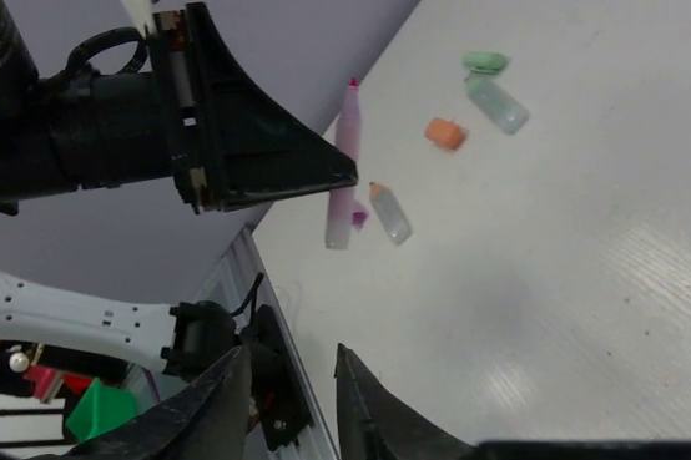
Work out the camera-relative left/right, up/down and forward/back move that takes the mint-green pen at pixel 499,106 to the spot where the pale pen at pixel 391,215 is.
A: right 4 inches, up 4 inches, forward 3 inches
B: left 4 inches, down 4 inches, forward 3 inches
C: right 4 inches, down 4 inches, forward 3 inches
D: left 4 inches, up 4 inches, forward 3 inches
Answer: B: left 4 inches, down 4 inches, forward 3 inches
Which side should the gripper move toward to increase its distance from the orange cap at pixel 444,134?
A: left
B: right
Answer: A: left
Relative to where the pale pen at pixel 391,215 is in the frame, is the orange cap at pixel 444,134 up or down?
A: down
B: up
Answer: B: up
